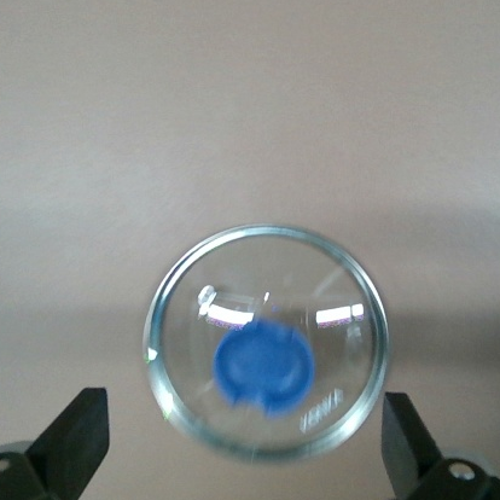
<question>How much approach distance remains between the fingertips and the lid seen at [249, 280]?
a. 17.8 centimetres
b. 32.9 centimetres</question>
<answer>a</answer>
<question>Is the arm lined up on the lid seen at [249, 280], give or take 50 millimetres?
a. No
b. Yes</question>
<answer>b</answer>
